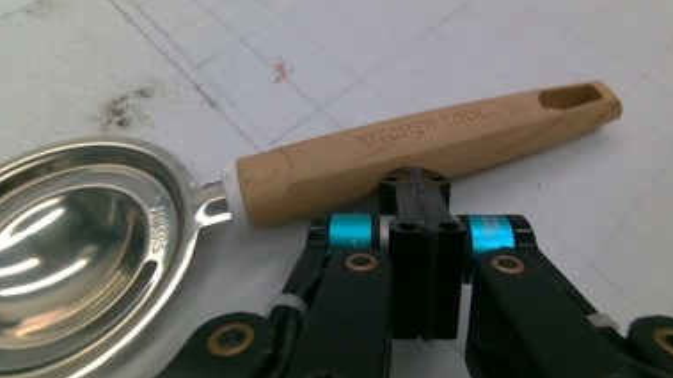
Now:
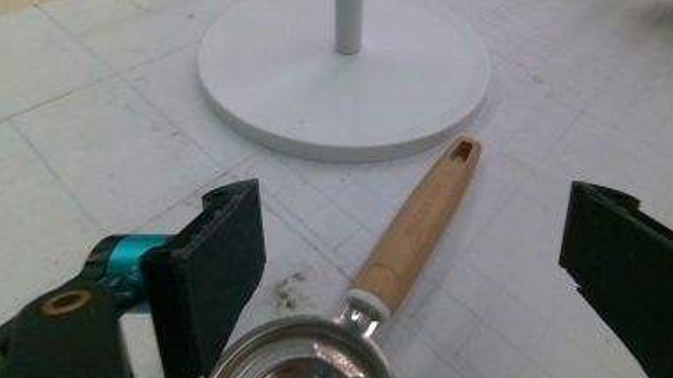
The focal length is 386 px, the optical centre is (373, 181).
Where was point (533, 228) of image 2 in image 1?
[473, 49]
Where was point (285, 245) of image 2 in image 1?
[136, 59]
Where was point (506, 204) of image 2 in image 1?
[444, 22]
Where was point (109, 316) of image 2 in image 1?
on the gripper
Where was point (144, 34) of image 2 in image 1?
out of view
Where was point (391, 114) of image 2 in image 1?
out of view
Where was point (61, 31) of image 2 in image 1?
out of view
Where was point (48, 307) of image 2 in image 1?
on the gripper
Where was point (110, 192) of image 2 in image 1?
out of view
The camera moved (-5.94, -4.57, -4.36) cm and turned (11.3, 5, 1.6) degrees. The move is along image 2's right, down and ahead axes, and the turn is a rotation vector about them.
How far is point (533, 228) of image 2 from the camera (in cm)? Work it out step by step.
Same point in image 1: (473, 49)
Lens distortion: small
Without the rotation = (473, 49) rotated by (-11.3, -5, -1.6) degrees = (432, 129)
Shift in x = 432 - 533 = -101 px
Pixels from centre = 432 - 373 = 59 px
Depth = (focal length * move right - pixels from centre * move ahead) / shift = (386 * (-5.94) - 59 * (-4.36)) / (-101) = (-2292.84 - (-257.24)) / (-101) = -2035.6 / (-101) = 20.2 cm
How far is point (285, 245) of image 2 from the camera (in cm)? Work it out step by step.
Same point in image 1: (136, 59)
Lens distortion: small
Without the rotation = (136, 59) rotated by (-11.3, -5, -1.6) degrees = (96, 141)
Shift in x = 96 - 285 = -189 px
Pixels from centre = 96 - 373 = -277 px
Depth = (focal length * move right - pixels from centre * move ahead) / shift = (386 * (-5.94) - (-277) * (-4.36)) / (-189) = (-2292.84 - 1207.72) / (-189) = -3500.56 / (-189) = 18.5 cm
